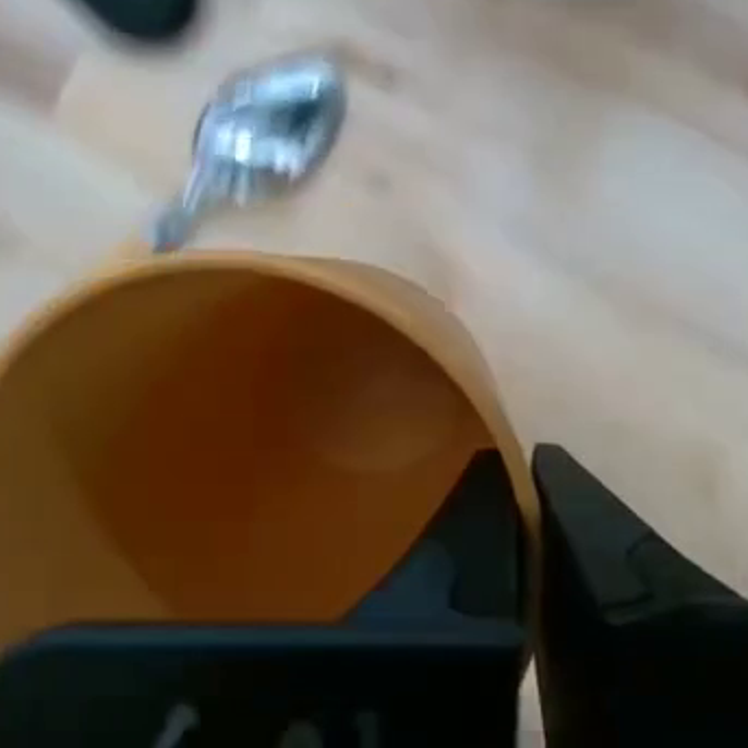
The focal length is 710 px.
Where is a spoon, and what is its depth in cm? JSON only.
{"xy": [275, 112], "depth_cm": 27.5}
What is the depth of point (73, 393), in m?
0.110
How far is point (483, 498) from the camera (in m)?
0.086
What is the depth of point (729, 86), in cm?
24.8
